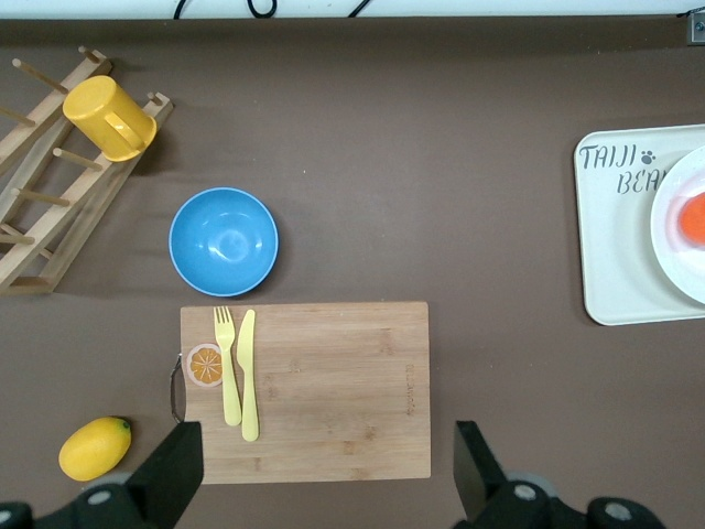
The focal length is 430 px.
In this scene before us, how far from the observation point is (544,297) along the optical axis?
0.586 m

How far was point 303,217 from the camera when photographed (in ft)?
1.907

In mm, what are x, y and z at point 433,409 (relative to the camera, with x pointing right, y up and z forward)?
(106, -192, 582)

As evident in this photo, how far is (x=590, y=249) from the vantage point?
23.09 inches

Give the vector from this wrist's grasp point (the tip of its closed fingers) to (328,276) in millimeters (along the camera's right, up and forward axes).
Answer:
(-27, 53, 417)

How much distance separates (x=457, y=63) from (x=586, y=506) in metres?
0.637

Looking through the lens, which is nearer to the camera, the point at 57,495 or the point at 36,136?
the point at 36,136

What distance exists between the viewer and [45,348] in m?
0.575

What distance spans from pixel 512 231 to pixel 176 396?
0.511m

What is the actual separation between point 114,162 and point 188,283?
17.7cm

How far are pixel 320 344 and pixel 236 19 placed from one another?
45.8 cm

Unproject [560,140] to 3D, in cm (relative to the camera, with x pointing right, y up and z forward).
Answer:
(28.3, 17.8, 58.8)

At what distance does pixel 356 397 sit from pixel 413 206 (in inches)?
10.54

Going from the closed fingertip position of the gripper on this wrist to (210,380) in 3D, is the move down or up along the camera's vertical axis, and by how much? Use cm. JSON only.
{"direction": "down", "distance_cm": 8.5}

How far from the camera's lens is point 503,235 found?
0.586 meters

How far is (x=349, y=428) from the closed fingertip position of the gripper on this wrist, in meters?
0.430

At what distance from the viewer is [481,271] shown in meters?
0.585

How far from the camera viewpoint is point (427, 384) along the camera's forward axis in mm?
568

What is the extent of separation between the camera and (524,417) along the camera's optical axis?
58.5 centimetres

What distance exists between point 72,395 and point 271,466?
0.288m

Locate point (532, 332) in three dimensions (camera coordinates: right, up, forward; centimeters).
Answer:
(24.3, -8.7, 58.6)

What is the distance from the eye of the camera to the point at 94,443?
0.526 m

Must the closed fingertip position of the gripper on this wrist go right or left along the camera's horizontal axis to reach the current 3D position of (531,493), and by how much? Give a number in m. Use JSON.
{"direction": "right", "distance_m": 0.053}

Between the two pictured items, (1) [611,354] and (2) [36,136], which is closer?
(2) [36,136]

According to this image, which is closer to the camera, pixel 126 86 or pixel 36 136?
pixel 36 136
